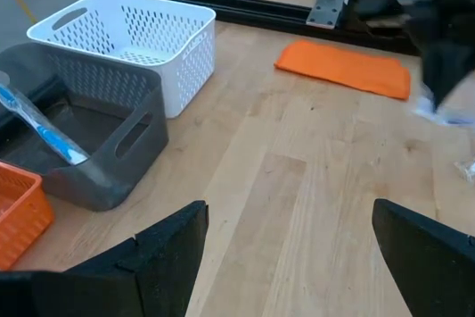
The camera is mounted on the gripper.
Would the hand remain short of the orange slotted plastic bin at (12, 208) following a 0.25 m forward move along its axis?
nope
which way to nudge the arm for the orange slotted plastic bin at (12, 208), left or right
left
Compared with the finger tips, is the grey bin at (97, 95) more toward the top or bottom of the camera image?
top
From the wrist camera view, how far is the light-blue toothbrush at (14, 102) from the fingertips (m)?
0.349 m
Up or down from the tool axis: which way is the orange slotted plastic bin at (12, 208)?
down
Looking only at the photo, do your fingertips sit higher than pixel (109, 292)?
yep
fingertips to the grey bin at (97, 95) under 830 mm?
yep
